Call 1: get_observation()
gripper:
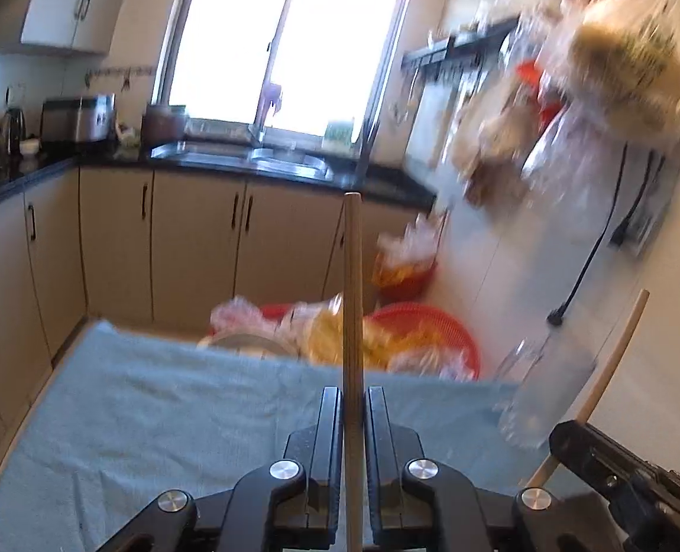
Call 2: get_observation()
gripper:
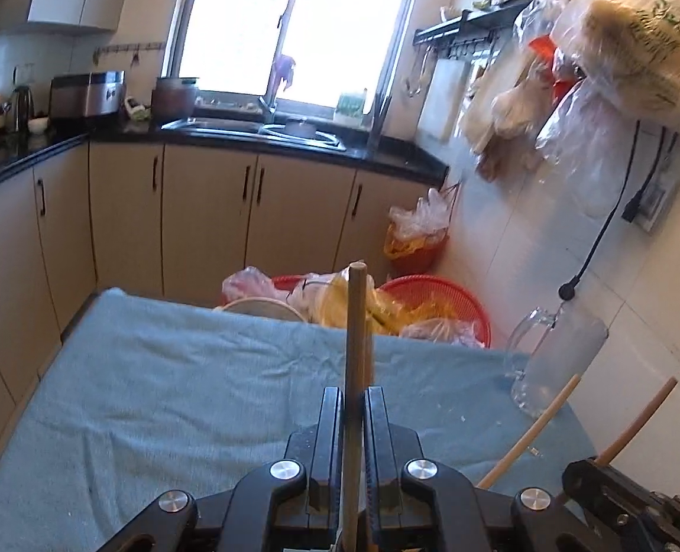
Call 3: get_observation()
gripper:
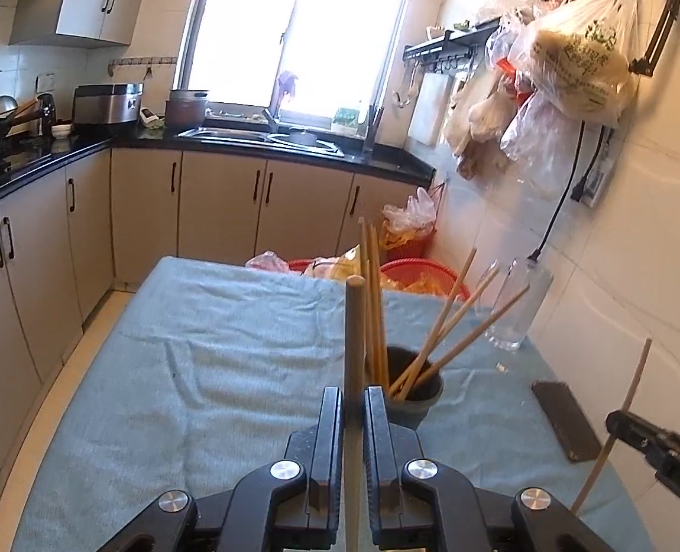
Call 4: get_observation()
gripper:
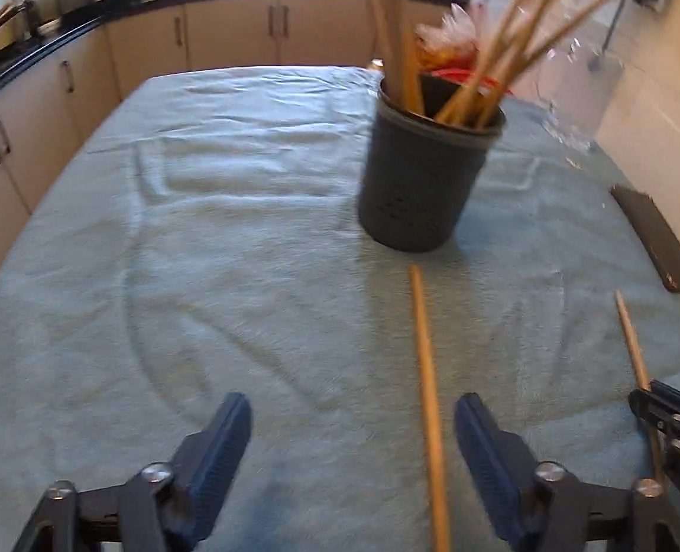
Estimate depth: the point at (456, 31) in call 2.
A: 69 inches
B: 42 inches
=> B
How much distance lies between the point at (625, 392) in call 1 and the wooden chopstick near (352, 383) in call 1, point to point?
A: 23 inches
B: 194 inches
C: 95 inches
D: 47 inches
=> A
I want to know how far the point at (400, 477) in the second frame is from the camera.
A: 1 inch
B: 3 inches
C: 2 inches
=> B
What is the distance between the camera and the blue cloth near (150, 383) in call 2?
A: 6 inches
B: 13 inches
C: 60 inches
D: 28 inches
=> B
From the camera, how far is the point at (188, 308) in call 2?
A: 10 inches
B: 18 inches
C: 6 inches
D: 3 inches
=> B
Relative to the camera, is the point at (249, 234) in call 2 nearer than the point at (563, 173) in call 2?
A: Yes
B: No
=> B
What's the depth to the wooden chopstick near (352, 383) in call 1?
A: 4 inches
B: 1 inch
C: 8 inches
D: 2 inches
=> A
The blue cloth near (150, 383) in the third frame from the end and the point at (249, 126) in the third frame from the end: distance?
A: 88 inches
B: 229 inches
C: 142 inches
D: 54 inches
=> D
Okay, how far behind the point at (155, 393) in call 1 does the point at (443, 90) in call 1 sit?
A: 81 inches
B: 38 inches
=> B
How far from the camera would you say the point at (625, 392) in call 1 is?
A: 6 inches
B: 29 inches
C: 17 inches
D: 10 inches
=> C
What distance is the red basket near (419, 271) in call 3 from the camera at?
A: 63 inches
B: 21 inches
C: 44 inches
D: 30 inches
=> C
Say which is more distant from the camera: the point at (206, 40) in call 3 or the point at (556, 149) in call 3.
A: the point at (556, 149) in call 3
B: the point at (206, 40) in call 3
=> B
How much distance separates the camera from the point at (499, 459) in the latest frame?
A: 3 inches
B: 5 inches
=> A
